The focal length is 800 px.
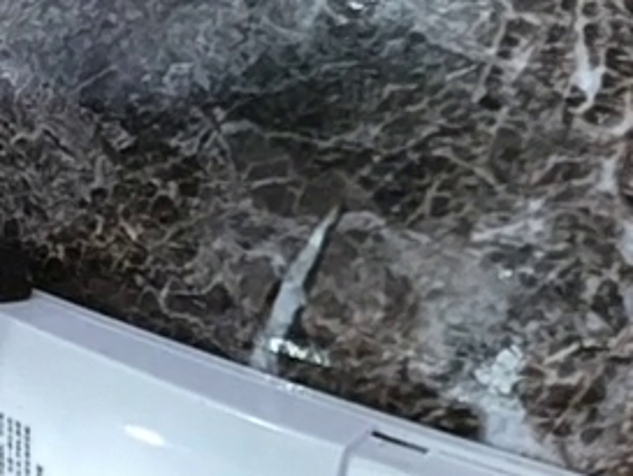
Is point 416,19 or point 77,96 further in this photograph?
point 77,96

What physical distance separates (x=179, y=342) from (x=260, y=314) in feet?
0.053

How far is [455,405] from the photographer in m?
0.103

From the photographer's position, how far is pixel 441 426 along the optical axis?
104mm

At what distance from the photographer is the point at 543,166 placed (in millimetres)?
95

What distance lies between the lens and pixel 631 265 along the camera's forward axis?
3.59 inches

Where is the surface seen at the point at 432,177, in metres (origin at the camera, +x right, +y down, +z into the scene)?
(0.015, -0.008, 0.102)

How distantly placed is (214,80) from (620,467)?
0.079m

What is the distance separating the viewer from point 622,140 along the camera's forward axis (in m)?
0.091

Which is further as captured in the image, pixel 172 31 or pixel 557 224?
pixel 172 31

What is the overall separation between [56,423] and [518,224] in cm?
7.3

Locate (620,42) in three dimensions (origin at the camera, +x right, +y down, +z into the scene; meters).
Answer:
(0.036, -0.024, 0.090)

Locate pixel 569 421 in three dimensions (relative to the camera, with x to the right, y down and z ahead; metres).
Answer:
(0.032, 0.024, 0.096)

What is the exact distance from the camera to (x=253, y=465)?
0.324 ft

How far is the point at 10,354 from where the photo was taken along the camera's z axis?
0.118 metres

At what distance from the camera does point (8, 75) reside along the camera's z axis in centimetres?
13.6

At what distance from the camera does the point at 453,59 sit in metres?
0.099

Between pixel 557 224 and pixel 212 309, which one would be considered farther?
pixel 212 309

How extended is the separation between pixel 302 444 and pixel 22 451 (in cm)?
5.1

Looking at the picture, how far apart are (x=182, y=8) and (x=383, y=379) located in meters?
0.063

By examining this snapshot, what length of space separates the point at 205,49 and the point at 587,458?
7.9 cm
